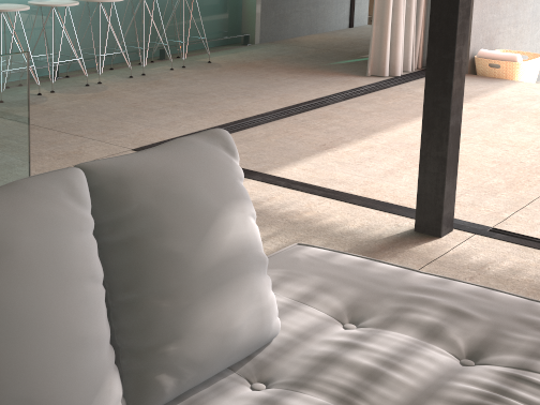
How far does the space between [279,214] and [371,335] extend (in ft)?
6.76

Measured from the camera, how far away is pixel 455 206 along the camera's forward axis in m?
4.61

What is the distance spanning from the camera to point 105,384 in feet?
5.74

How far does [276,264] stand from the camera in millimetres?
2686

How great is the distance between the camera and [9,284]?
1.54 metres

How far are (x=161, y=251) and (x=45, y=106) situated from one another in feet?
15.0

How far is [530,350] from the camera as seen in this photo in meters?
2.22

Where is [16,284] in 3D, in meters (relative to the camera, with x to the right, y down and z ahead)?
(-0.42, 0.13, 1.56)

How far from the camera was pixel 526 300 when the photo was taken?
2.50m

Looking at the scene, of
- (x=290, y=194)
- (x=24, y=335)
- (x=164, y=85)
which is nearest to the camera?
(x=24, y=335)

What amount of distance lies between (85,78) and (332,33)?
3.74 m

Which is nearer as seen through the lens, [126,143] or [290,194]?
[290,194]

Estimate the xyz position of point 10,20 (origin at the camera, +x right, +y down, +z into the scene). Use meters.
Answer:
(-1.81, -1.26, 6.41)

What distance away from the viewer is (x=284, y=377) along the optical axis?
6.81 ft

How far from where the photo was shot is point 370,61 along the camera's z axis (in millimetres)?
7667

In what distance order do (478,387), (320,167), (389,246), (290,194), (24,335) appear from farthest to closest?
1. (320,167)
2. (290,194)
3. (389,246)
4. (478,387)
5. (24,335)

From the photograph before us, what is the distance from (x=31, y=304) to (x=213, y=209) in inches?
20.5

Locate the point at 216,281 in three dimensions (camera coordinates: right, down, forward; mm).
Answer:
(-110, 159, 1967)

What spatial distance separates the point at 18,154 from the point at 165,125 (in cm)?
341

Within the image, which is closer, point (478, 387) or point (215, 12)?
point (478, 387)

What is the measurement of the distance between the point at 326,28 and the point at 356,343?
8362mm

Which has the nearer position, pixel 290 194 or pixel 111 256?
pixel 111 256

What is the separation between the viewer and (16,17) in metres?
6.86
